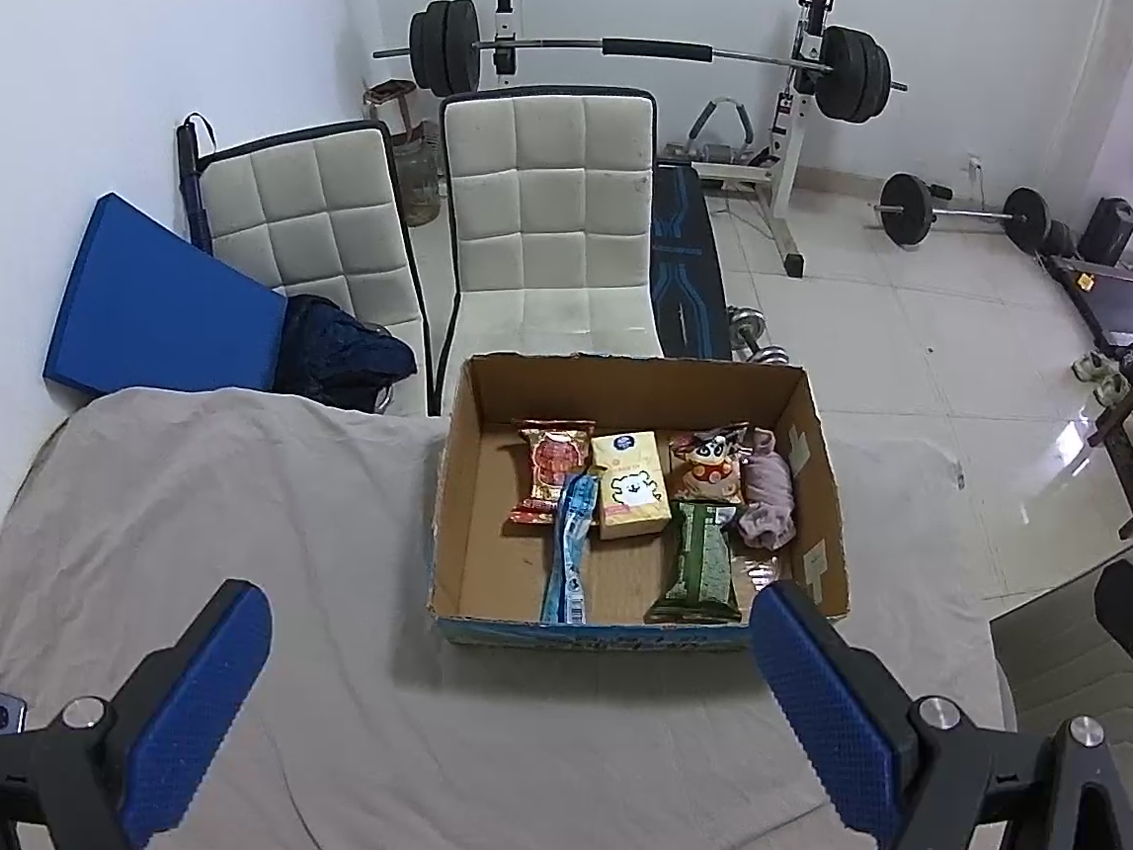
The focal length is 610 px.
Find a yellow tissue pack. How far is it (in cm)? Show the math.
Location: (629, 496)
Edge pixels: (620, 433), (636, 535)
Size in the image = sqrt((636 - 620)^2 + (535 - 433)^2) = 103 px
Actual size ≈ 9.9 cm
Distance = focal length * actual size / size in the image = 610 * 9.9 / 103 = 58.6 cm
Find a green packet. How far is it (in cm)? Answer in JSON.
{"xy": [701, 565], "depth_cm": 49.0}
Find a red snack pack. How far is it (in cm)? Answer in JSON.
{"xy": [550, 471], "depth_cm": 57.0}
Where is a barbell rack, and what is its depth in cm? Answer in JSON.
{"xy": [643, 50], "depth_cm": 154.8}
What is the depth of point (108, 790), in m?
0.057
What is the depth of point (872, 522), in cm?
54.7
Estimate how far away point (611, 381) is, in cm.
57.2
